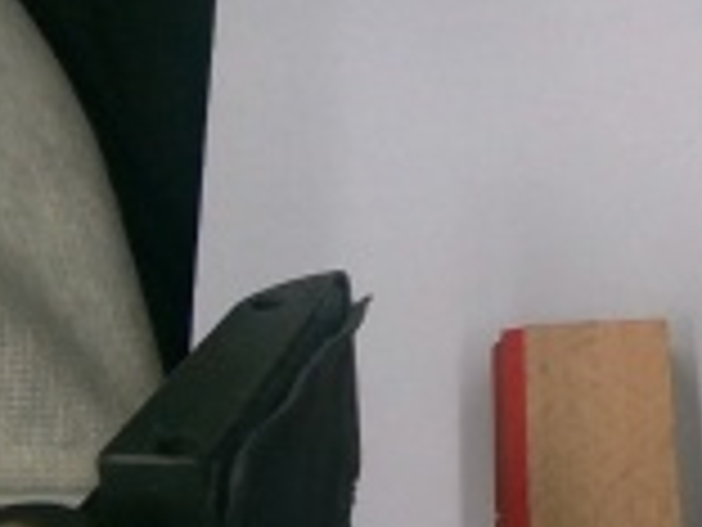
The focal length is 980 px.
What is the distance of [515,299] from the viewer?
15.3 centimetres

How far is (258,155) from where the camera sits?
17.3 centimetres

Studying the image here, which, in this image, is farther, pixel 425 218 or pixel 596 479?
pixel 425 218

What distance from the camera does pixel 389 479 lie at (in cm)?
15.0

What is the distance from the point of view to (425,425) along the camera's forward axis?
0.495 feet

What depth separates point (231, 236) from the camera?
6.68 inches

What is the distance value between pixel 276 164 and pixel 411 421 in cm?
5.0

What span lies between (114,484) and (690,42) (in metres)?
0.125

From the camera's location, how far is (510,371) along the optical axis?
0.438 ft

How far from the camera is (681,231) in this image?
5.85 inches

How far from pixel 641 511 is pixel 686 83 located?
73 millimetres

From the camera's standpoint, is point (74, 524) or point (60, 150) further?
point (60, 150)

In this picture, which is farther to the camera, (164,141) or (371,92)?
(164,141)

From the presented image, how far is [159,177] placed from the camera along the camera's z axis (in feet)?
0.926

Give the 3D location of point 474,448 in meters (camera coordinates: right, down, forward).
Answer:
(0.019, 0.028, 0.148)

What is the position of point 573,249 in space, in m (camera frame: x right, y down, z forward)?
(0.035, -0.002, 0.153)

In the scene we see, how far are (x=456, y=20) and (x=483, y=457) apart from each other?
7.6cm
